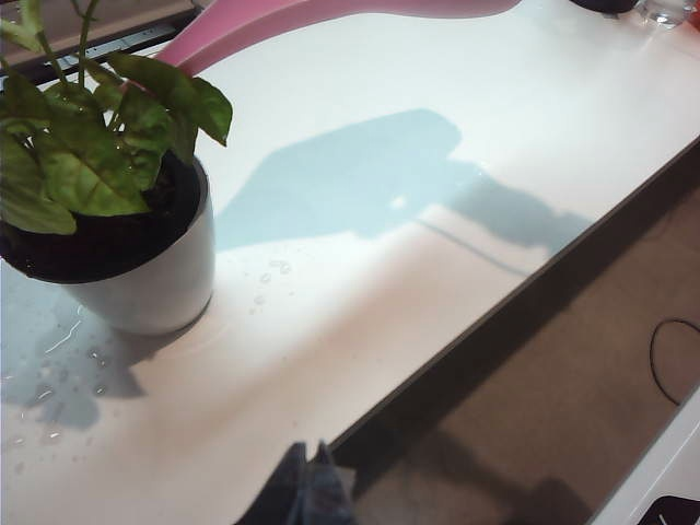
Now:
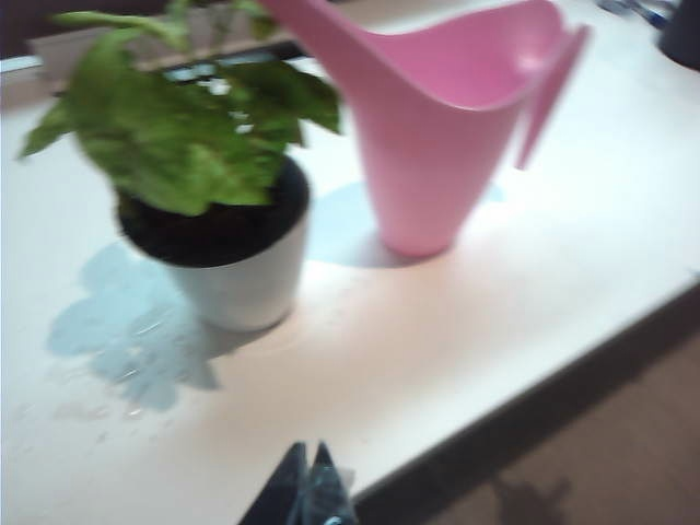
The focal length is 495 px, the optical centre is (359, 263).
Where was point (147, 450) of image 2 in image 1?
[74, 471]
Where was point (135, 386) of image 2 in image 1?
[50, 407]
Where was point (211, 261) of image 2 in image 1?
[106, 273]
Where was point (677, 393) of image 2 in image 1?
[598, 316]
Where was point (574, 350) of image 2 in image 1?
[491, 303]
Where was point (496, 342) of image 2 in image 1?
[418, 306]
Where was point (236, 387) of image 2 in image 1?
[162, 392]
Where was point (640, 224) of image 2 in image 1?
[544, 172]
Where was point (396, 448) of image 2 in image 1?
[331, 426]
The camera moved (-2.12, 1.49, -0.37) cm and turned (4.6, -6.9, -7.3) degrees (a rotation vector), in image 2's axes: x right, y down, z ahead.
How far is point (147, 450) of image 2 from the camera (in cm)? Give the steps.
In image 1: (74, 471)
Lens distortion: small
Corrected for the turn = (74, 471) rotated by (-4.6, 6.9, 7.3) degrees = (115, 471)
Parallax in x = 115 - 147 = -32 px
Pixels from centre = 115 - 359 = -244 px
Depth = (focal length * move right - pixels from centre * move ahead) / parallax = (495 * (-2.12) - (-244) * (-0.37)) / (-32) = (-1049.4 - 90.28) / (-32) = -1139.68 / (-32) = 35.6 cm
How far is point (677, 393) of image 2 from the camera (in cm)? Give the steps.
In image 1: (598, 316)
Lens distortion: small
Corrected for the turn = (598, 316) rotated by (-4.6, 6.9, 7.3) degrees = (668, 398)
Parallax in x = 668 - 677 = -9 px, too small to triangulate
Depth by eye: about 120.1 cm
